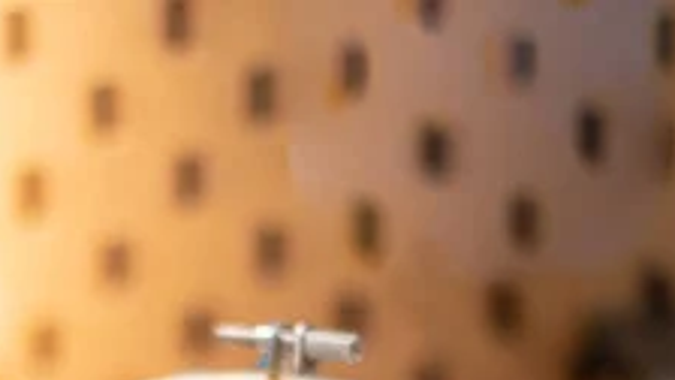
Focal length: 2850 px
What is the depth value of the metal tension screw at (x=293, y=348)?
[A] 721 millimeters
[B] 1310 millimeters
A
